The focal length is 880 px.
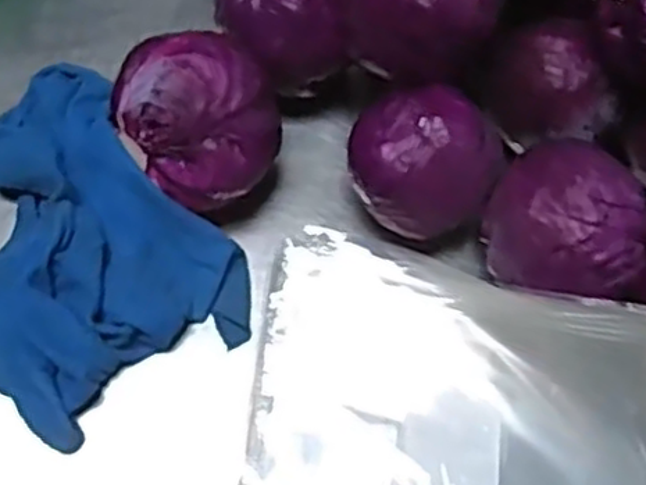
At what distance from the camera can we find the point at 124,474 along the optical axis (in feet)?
1.949

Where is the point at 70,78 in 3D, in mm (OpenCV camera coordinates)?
(-182, -118, 633)

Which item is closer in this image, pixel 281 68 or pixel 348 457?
pixel 348 457

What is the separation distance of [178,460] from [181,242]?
0.476 ft

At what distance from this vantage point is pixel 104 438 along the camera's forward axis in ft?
1.983

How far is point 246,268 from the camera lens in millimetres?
644

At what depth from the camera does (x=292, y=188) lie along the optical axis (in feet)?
2.242

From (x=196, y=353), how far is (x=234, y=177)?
12.9 centimetres

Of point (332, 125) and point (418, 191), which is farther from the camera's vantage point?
point (332, 125)

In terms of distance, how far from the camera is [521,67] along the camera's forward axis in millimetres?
619

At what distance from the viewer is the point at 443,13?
21.60 inches

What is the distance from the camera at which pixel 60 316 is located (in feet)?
1.930

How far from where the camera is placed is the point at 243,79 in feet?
1.921

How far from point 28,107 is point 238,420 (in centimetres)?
27.9

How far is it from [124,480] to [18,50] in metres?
0.362

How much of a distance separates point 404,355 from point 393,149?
0.458 feet

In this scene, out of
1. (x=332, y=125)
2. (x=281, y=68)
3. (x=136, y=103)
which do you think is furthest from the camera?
(x=332, y=125)

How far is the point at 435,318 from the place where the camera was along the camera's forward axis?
0.610 m

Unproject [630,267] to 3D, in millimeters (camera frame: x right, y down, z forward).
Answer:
(200, 16, 570)

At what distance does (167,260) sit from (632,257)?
30.8cm

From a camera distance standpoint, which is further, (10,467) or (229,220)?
(229,220)

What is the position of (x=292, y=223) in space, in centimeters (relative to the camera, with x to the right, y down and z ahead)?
(-2.3, -1.5, 66.7)

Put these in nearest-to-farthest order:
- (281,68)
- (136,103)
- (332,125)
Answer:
(136,103), (281,68), (332,125)
